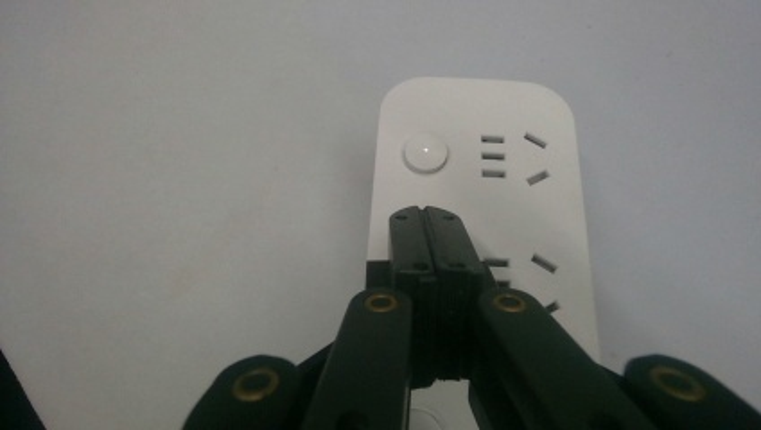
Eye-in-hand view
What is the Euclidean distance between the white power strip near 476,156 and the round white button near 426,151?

About 17 mm.

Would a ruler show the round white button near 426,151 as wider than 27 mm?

No.

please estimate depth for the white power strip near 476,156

About 128 mm.

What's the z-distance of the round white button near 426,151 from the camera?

About 128 mm.

